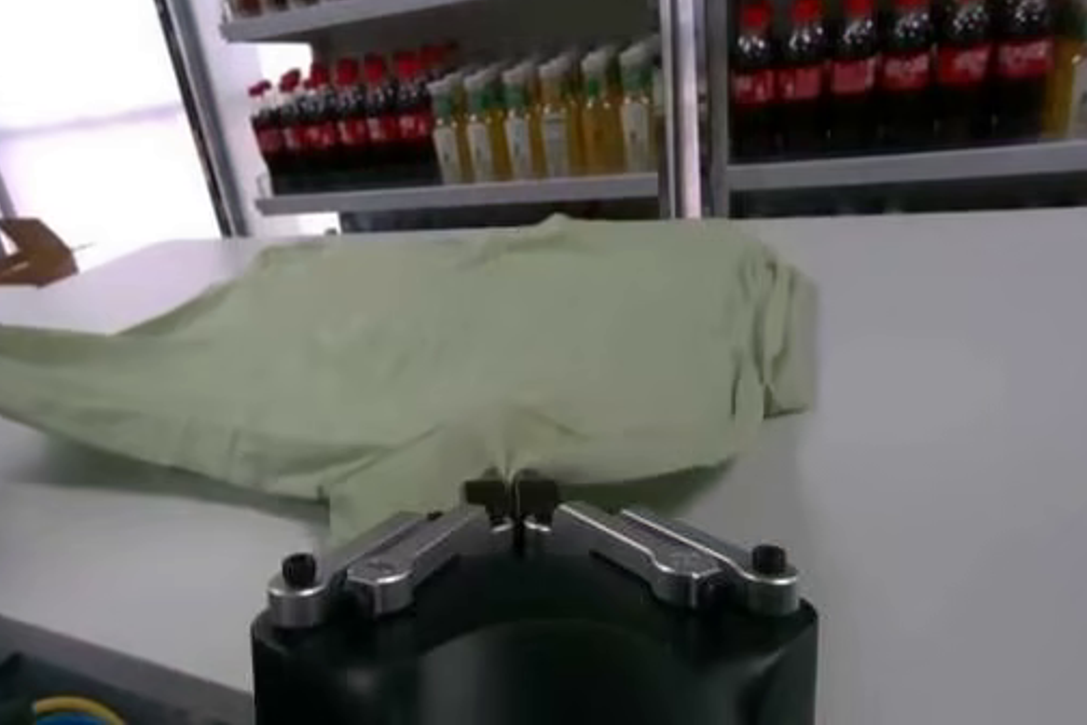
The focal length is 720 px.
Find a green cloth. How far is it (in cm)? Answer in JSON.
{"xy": [583, 350], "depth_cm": 49.0}
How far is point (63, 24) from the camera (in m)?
2.401
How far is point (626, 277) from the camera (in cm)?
58.5
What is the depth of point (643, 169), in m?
1.226
